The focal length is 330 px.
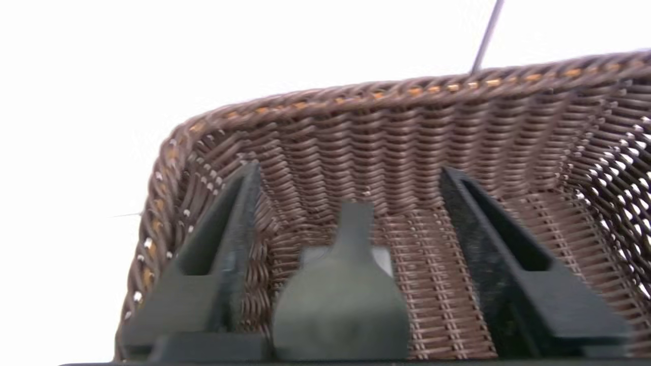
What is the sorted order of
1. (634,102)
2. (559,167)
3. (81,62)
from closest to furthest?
(81,62)
(634,102)
(559,167)

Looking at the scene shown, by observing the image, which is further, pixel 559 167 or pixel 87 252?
pixel 87 252

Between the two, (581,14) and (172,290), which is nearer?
(172,290)

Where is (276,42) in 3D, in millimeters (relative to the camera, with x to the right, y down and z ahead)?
(-23, -68, 156)

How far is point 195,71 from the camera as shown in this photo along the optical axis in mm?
165

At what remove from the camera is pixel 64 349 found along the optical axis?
22.5 cm

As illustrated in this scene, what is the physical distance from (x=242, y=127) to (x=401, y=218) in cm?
13.0

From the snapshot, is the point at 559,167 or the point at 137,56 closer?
the point at 137,56

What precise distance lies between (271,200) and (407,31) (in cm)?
13.0

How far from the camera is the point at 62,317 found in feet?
0.779

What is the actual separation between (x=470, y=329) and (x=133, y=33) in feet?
0.781

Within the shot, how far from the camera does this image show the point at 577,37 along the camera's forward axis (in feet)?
0.548

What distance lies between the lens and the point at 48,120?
0.182 m

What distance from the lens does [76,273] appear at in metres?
0.255

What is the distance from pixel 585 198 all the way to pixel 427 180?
0.117 metres

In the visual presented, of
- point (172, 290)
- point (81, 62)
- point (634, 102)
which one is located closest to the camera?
point (172, 290)

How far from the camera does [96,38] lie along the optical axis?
145 millimetres

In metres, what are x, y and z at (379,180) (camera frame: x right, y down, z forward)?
(0.036, -0.003, 0.216)

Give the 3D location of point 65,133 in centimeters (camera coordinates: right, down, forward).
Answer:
(-15.3, -3.0, 19.2)

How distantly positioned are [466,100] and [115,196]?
258 mm

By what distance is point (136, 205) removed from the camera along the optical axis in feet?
0.875

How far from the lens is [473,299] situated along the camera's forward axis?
0.206m

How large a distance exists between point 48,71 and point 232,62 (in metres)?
0.088
